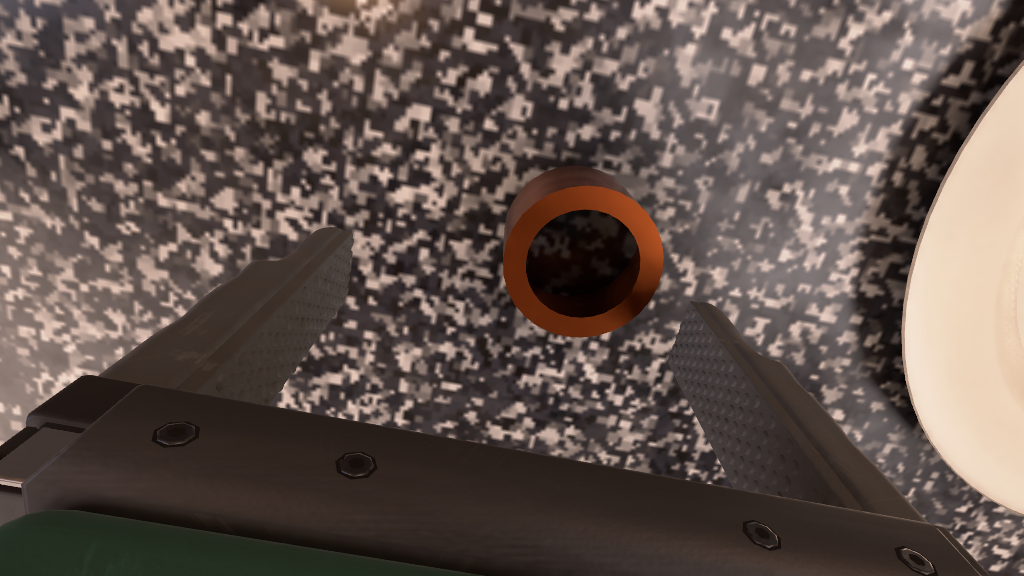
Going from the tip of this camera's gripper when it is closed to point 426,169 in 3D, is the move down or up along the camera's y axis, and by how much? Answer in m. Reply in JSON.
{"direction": "up", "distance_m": 0.051}

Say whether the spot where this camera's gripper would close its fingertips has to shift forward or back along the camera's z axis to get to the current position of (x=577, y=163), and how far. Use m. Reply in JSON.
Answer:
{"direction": "forward", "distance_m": 0.037}

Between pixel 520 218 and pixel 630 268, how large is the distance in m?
0.066

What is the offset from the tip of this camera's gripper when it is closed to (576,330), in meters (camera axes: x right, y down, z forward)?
(0.022, 0.012, 0.020)

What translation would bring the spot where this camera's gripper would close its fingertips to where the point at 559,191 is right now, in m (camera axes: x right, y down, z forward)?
(0.014, -0.036, 0.001)

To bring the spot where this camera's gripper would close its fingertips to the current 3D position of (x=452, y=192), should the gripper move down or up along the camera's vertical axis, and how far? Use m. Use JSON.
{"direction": "up", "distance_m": 0.042}

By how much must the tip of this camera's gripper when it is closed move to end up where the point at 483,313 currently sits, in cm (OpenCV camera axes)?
(-1.4, 0.7, 6.1)

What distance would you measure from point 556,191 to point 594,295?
0.066 m

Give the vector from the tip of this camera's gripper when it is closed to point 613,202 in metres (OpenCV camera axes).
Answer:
(0.032, -0.032, 0.002)

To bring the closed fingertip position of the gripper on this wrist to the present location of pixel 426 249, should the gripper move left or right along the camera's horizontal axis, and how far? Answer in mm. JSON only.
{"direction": "left", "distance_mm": 38}

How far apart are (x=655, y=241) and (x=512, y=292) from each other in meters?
0.053

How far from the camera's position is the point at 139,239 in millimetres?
234

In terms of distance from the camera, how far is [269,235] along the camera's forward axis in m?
0.234

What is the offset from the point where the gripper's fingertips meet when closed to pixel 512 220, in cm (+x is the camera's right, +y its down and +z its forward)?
(-0.2, -2.8, 1.5)

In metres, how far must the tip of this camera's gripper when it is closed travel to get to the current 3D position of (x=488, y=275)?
0.057

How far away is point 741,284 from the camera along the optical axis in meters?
0.242

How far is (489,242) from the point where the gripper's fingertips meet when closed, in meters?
0.055

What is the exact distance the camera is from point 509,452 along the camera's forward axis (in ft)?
0.244

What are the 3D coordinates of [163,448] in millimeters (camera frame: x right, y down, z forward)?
(-39, 18, 62)

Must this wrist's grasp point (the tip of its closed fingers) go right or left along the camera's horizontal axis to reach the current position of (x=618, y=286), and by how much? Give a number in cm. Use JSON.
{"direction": "right", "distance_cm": 4.2}
